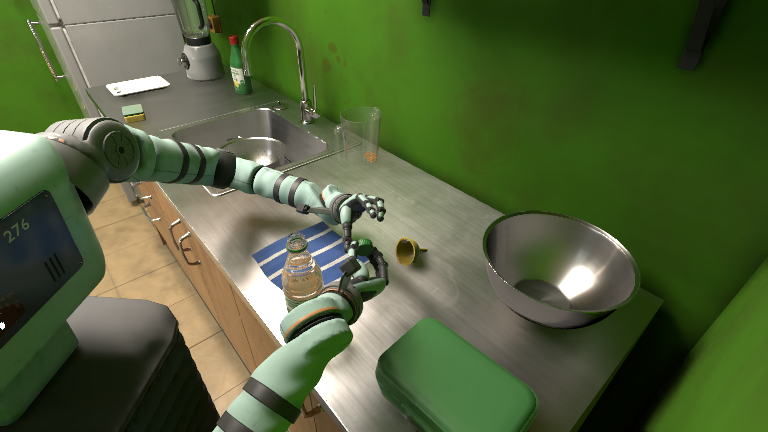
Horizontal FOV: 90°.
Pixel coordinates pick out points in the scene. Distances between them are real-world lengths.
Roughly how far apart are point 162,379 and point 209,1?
1860 mm

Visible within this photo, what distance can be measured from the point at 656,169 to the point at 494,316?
39.2 cm

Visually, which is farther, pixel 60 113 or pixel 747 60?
pixel 60 113

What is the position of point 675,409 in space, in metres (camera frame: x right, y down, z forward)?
(0.383, 0.254, 0.510)

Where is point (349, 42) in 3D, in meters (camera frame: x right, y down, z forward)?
(-0.107, -0.537, 1.200)

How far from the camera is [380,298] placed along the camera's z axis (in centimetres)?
75.6

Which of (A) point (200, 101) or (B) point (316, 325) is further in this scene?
(A) point (200, 101)

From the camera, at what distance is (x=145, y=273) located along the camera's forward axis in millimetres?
2055

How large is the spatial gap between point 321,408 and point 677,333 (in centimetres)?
73.5

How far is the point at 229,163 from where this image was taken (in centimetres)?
88.0

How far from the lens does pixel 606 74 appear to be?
0.69 meters

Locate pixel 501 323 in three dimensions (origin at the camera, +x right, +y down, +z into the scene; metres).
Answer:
(0.216, 0.198, 0.713)

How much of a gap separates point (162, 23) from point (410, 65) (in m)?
1.86

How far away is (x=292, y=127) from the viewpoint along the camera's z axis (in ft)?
4.69

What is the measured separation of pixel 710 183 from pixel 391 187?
26.77 inches

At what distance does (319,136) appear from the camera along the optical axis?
1.33m

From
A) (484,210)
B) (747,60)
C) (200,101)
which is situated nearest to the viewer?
(747,60)

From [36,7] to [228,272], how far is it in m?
2.23

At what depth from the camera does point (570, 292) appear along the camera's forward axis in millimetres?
763

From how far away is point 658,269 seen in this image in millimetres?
759

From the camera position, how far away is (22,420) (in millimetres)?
531

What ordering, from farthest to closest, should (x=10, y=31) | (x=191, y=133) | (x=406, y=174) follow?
(x=10, y=31) → (x=191, y=133) → (x=406, y=174)

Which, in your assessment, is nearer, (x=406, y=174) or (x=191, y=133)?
(x=406, y=174)
